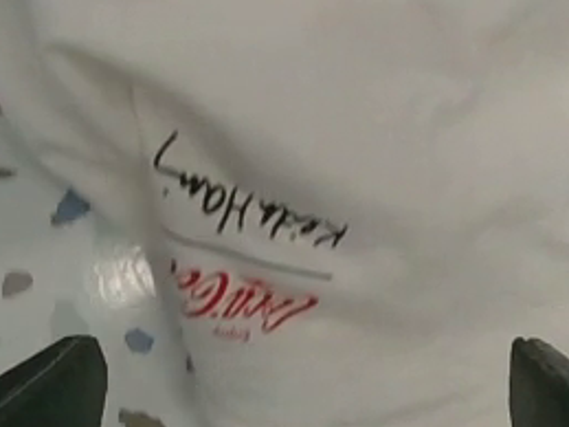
Q: What's the depth to the point at (176, 133), in centimeters? Round it.
A: 24 cm
Q: Depth reading at the point at (420, 386), in centimeters? Round it.
A: 32 cm
Q: From where this photo was taken, how far away is the point at (271, 23), in centimeters? Round it.
A: 23 cm
Q: closest to cam between the point at (148, 254) and the point at (436, 412)?
A: the point at (148, 254)
